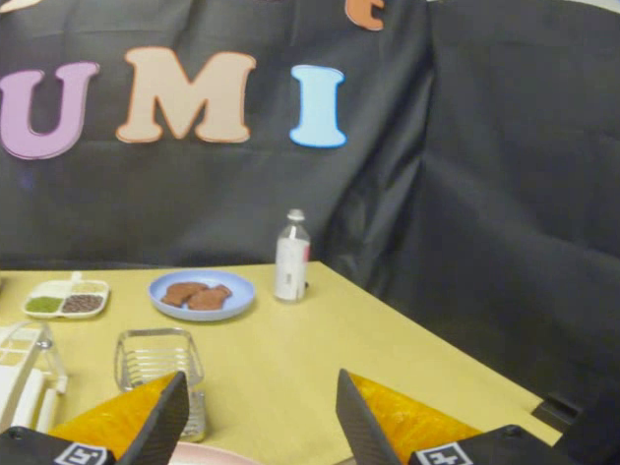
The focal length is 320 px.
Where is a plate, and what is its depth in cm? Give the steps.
Location: (214, 278)
Opposite edges: (150, 295), (254, 295)
Apparent span = 254 - 150 = 104 px
Real span ~ 20.1 cm
Depth = focal length * real span / apparent span = 320 * 20.1 / 104 = 61.8 cm
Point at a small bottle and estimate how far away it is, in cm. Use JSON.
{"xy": [292, 241], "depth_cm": 60.7}
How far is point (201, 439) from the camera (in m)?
0.26
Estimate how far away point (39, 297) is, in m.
0.48
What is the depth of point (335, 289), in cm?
71.0
